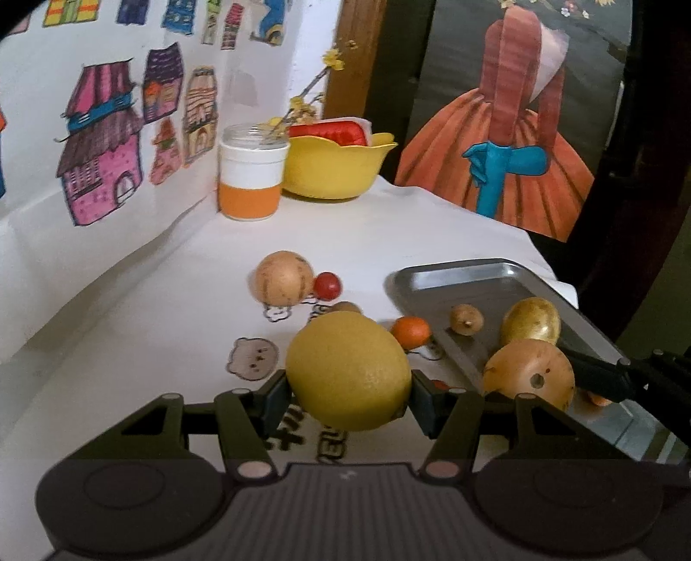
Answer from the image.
> Seen by the camera, which item is not farther left, the brown fruit seen at (529, 365) or the red cherry tomato seen at (327, 285)?
the brown fruit
> Sweeping the red cherry tomato seen at (327, 285) away from the orange skirt seen at (545, 203) means moving it which way in the image, left or right?
left
> Taking x to grow rightward, would the offset dx = x_object - x_centre for the brown fruit seen at (529, 365) be positive or negative?
positive
> To keep the orange skirt seen at (545, 203) in view, which half of the photo should you cover, the left or right?
left
> Suppose the picture is drawn on a screen starting at its top row. Which shows up first, the orange skirt seen at (545, 203) or the lemon seen at (346, 369)?
the orange skirt
> Comparing the red cherry tomato seen at (327, 285) with the lemon seen at (346, 369), is it an error to call the red cherry tomato seen at (327, 285) the larger one?
yes
